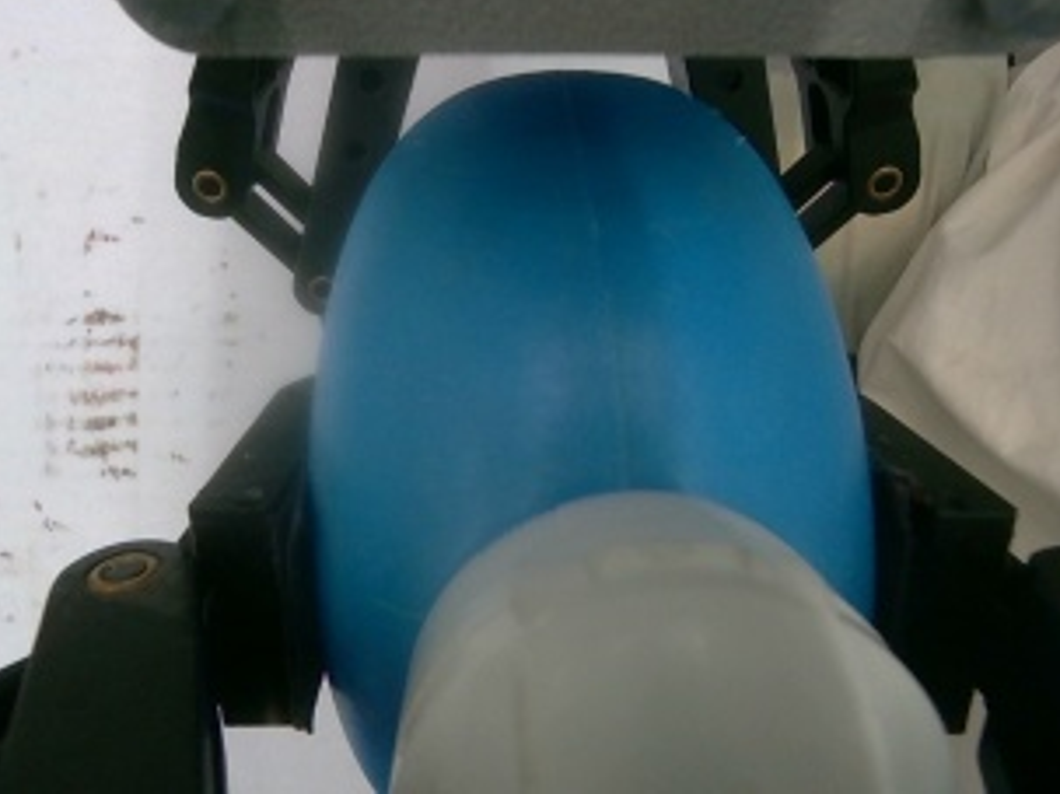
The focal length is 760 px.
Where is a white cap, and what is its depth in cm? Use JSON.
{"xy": [645, 659], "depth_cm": 5.0}
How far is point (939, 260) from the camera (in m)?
0.40
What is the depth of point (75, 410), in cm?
32.3
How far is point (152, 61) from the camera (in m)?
0.32
